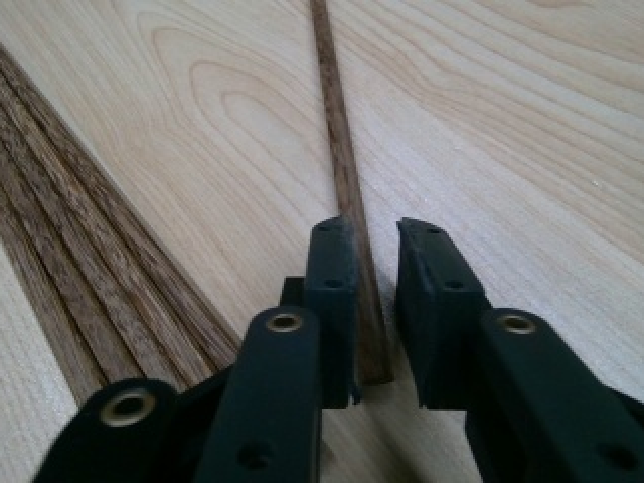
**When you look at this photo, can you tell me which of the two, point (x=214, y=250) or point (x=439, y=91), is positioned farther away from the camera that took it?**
Point (x=439, y=91)

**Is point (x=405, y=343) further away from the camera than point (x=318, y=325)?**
Yes

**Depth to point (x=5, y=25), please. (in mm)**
188 millimeters

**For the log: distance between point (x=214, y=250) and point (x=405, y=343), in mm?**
61 millimeters

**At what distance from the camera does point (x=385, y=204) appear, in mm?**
125 millimeters

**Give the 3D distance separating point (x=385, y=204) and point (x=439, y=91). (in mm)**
50 millimeters

